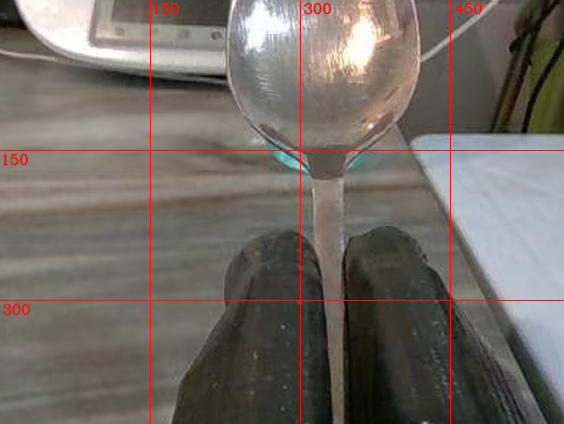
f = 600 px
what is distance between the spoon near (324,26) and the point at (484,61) about 29 inches
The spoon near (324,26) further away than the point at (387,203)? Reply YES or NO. NO
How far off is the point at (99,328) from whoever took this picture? about 9 inches
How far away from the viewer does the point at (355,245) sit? about 4 inches
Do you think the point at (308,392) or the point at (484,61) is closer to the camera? the point at (308,392)
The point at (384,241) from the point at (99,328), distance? about 7 inches
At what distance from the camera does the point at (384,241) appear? about 4 inches
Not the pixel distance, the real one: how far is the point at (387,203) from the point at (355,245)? about 9 inches
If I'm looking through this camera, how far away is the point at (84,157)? about 14 inches
